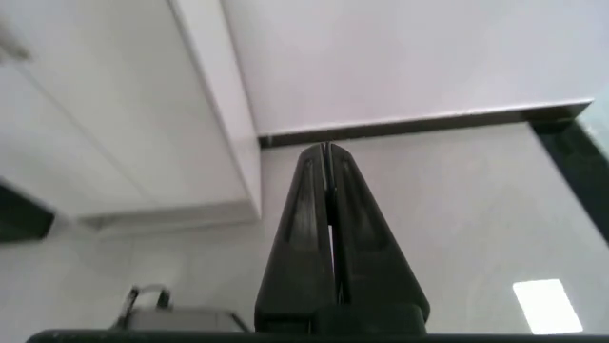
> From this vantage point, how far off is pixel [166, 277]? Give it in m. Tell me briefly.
Approximately 1.079 metres.
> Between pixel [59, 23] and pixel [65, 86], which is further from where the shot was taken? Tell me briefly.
Pixel [65, 86] is further.
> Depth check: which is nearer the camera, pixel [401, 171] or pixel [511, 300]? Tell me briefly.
The closer one is pixel [511, 300].
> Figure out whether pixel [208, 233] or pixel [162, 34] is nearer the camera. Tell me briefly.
Pixel [162, 34] sits closer.
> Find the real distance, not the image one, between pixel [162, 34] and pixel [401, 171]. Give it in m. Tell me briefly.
About 0.920 metres, straight-line.
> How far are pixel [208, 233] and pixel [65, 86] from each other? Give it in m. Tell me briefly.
Around 0.693 metres.
